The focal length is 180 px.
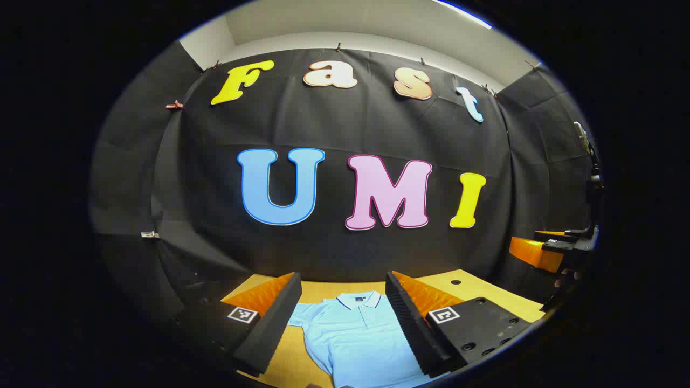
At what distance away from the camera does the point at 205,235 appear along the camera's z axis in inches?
21.82

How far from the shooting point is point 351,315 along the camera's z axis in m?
0.437

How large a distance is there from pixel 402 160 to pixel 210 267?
0.977 m

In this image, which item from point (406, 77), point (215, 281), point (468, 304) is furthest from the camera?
point (406, 77)

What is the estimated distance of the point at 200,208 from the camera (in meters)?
0.552

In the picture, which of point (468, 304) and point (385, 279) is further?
point (385, 279)

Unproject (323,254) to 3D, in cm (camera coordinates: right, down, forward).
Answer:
(-9.8, 25.0, 63.8)

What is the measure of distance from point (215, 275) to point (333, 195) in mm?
693

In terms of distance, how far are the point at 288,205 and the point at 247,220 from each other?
0.621 feet

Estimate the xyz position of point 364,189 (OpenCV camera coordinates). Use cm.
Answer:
(5.7, -3.4, 61.8)

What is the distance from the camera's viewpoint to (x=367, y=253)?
65.0 centimetres

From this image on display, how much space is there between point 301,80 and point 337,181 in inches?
21.48

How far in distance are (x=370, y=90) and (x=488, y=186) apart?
0.760m

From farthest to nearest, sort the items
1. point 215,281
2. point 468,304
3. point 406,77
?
point 406,77 > point 215,281 > point 468,304

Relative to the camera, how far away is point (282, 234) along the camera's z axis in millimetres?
611

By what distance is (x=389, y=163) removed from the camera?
2.054 feet

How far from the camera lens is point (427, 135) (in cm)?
63.0

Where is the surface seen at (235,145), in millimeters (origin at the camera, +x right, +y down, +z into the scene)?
(-452, -237, 562)

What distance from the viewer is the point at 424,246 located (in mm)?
666

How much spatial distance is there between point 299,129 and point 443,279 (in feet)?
3.159

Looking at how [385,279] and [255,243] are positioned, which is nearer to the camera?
[255,243]

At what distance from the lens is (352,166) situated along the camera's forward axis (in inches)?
24.05
